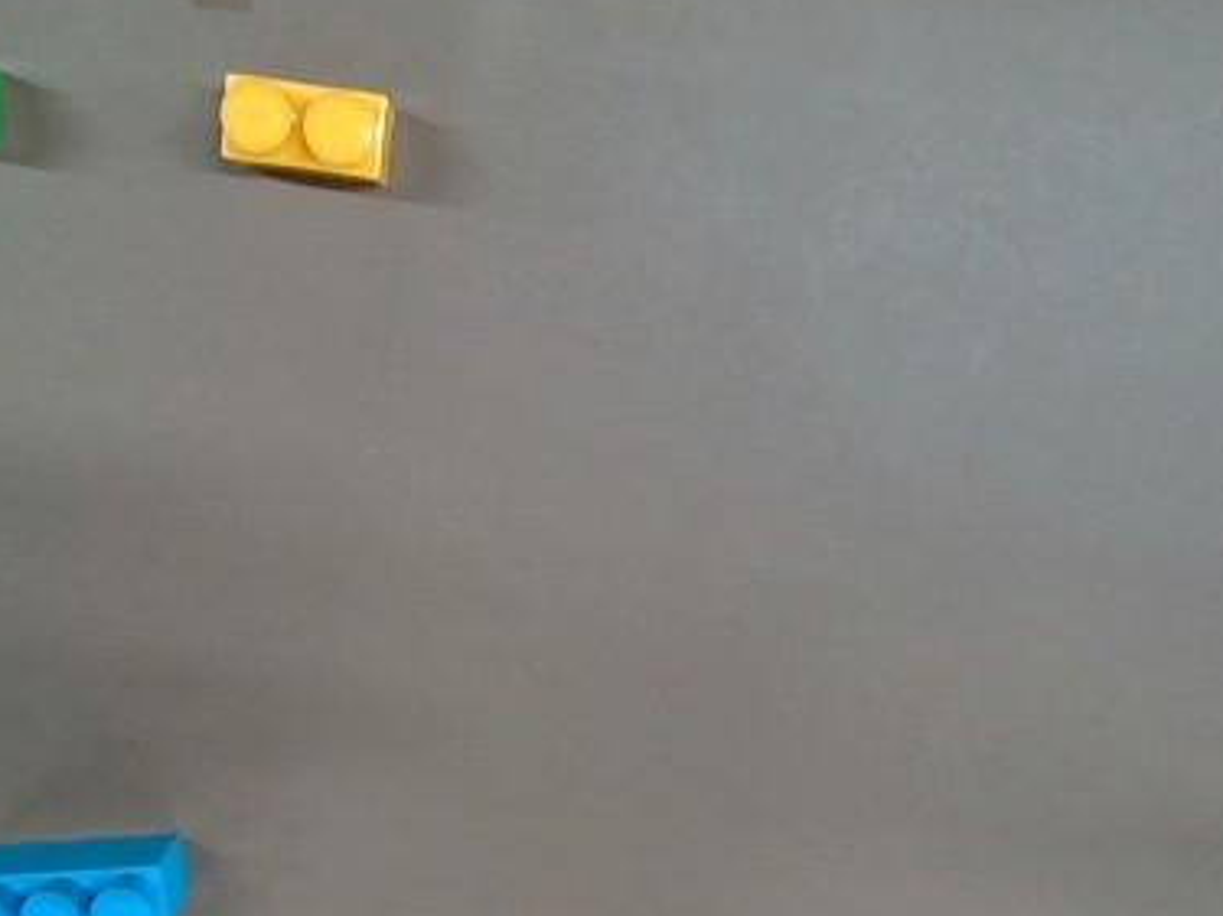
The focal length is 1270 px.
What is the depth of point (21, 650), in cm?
58.6
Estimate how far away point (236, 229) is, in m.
0.537
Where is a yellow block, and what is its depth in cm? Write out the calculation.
Position in the image: (334, 132)
Opposite edges: (218, 115), (389, 140)
Span in the image = √((389 - 218)² + (140 - 115)²) = 173 px
Actual span ≈ 6.6 cm
Depth = focal length · actual span / span in the image = 1270 · 6.6 / 173 = 48.5 cm
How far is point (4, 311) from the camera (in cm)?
54.4
